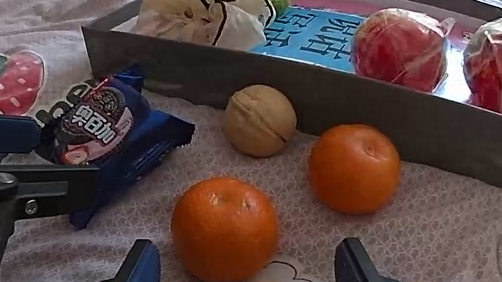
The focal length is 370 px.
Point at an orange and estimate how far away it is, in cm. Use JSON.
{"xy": [225, 230], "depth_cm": 12.0}
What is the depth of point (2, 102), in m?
0.208
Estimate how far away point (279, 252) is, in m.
0.137
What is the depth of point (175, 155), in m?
0.175
